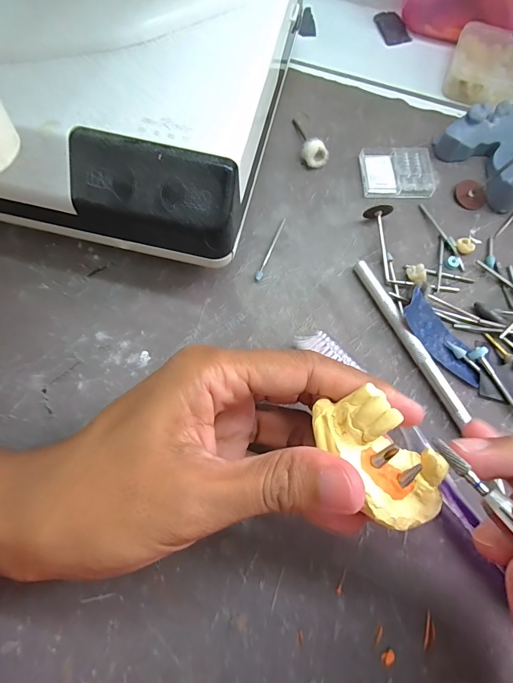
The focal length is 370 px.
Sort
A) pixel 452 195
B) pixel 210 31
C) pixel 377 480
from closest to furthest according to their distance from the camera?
1. pixel 377 480
2. pixel 210 31
3. pixel 452 195

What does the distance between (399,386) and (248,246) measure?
0.12m

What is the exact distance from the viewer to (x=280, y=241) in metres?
0.22

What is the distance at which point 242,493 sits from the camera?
4.58 inches

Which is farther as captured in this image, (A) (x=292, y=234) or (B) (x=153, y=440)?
(A) (x=292, y=234)

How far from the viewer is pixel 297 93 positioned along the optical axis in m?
0.26

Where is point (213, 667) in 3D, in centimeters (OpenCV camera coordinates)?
(-1.9, 14.1, 15.9)

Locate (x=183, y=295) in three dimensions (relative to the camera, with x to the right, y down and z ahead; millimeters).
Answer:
(-42, -26, 211)

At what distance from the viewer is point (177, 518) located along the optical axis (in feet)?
0.37

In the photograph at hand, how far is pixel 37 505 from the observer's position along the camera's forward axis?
0.12 meters

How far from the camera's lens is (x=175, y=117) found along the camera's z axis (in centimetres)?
16.2

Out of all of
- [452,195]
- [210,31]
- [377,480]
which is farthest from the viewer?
[452,195]

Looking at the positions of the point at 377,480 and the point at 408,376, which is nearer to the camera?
the point at 377,480

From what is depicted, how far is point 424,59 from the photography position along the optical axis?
279mm

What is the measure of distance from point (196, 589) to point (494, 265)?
0.788 feet

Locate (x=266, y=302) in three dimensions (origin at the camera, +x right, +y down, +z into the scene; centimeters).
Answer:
(0.6, -2.3, 21.2)

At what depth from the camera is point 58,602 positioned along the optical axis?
0.16 m

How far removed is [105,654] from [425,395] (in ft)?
0.63

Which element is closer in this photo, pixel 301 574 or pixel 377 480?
pixel 377 480

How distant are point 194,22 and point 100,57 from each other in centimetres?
5.0

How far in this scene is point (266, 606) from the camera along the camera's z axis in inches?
6.54

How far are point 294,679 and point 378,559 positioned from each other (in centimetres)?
6.1

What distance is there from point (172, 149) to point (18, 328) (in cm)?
12.8
